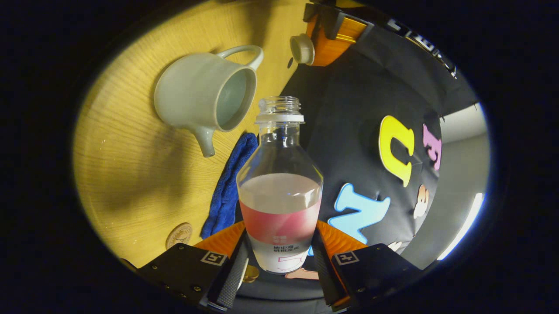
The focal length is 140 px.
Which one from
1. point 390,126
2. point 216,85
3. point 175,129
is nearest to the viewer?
point 216,85

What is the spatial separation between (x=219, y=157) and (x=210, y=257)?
0.841ft

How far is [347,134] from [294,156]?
457 mm

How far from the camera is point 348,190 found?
0.447 m

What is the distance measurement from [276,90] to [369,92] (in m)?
0.420

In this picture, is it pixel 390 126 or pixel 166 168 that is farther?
pixel 390 126

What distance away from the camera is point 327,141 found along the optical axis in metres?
0.462

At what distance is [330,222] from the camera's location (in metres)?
0.441

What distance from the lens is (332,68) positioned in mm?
455

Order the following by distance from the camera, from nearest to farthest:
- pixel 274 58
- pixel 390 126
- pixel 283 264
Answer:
pixel 283 264
pixel 274 58
pixel 390 126

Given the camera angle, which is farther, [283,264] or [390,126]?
[390,126]

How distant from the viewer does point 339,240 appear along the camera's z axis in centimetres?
8.7

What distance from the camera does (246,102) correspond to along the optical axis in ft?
0.367

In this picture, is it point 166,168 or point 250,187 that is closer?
point 250,187

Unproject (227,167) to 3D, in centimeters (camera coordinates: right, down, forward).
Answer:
(-12.5, 1.8, 31.5)

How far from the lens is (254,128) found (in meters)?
0.417

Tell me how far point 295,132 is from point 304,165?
0.025 meters

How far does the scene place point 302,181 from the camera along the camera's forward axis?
0.081m

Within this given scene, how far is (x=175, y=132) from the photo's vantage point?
13.2cm

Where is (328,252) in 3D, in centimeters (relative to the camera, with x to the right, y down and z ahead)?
(3.4, 7.3, 7.3)

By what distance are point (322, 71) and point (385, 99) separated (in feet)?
1.094

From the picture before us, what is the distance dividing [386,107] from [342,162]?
0.400 m

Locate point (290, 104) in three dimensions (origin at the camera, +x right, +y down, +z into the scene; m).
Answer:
(0.006, -0.040, 0.080)
